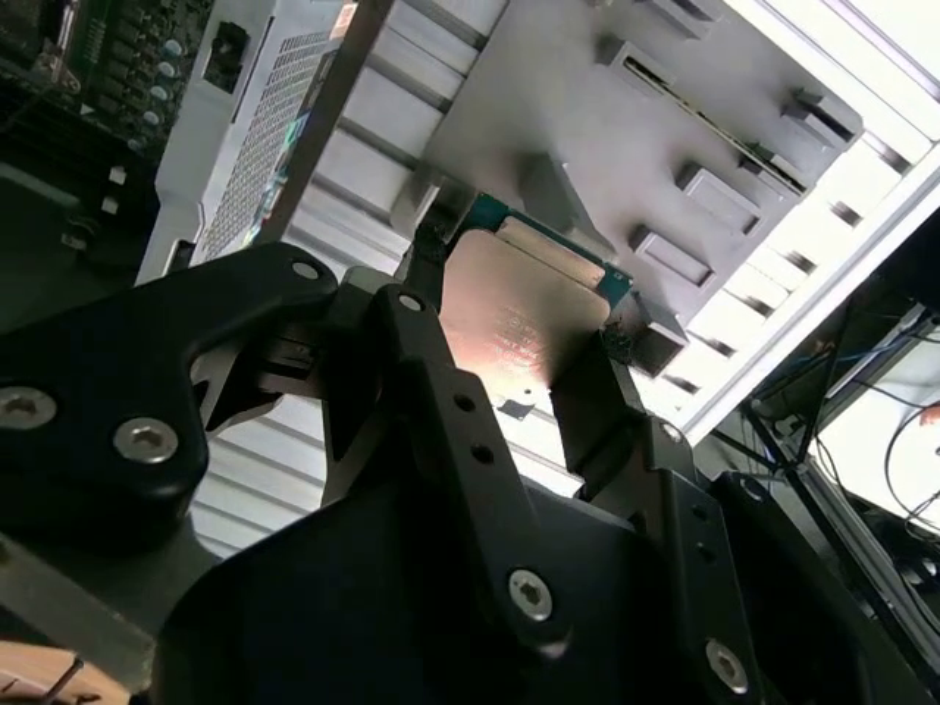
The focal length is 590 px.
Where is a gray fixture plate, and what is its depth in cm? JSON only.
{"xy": [536, 96], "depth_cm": 33.7}
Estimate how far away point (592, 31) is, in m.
0.319
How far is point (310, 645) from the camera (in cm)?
5.5
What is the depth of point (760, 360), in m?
0.439
